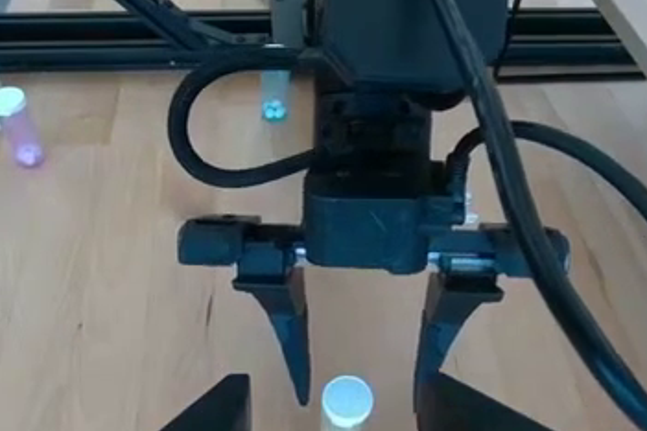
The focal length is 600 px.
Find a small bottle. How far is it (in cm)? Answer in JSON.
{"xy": [6, 100], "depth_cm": 46.1}
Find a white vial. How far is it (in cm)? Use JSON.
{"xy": [347, 402], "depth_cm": 31.5}
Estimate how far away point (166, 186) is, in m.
0.491
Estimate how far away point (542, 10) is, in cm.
61.8
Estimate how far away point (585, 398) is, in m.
0.382
